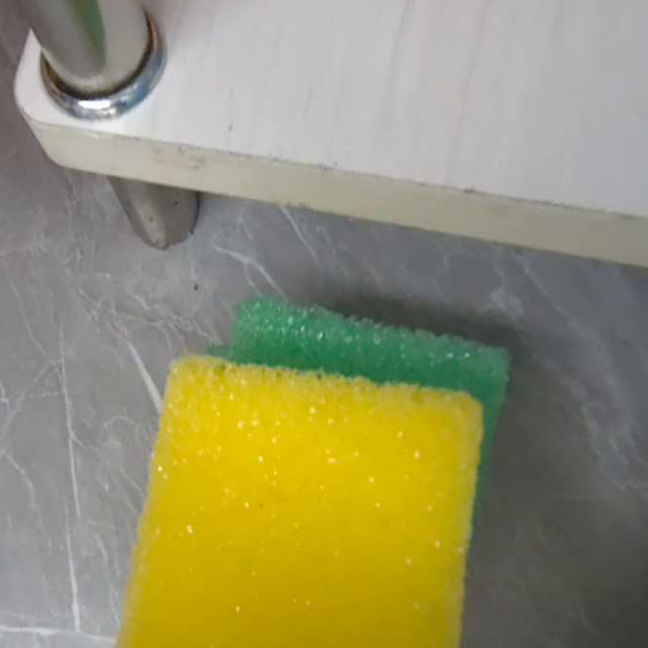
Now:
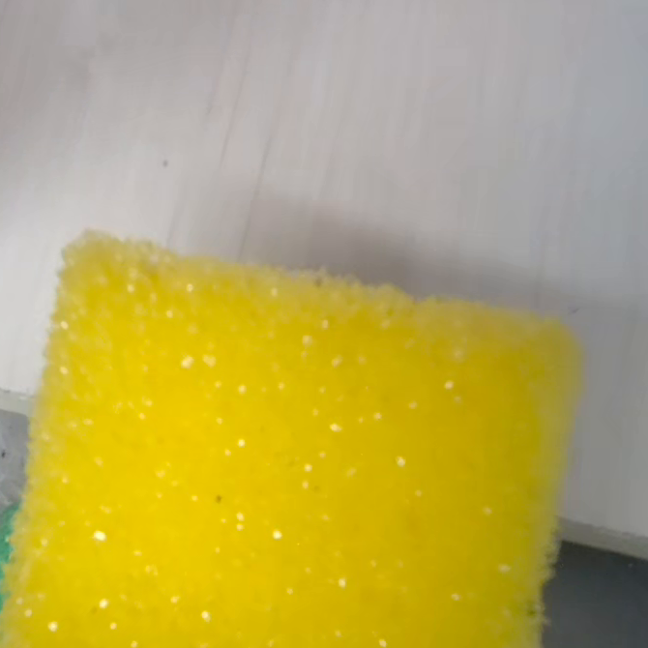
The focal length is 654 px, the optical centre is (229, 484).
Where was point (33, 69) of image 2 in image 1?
out of view
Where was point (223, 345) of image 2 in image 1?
moved
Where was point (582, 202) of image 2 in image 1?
out of view
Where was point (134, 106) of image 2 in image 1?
out of view
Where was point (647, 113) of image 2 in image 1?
out of view
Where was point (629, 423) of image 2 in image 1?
out of view
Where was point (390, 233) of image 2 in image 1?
out of view
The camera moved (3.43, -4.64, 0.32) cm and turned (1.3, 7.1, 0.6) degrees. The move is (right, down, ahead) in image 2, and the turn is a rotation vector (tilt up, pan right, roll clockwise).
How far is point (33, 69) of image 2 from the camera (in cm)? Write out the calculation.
Match in image 1: out of view, so can't triangulate
Depth by eye ≈ 16.0 cm
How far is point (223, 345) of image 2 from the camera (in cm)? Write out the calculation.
Match in image 1: it moved, so can't triangulate
Depth by eye ≈ 8.3 cm
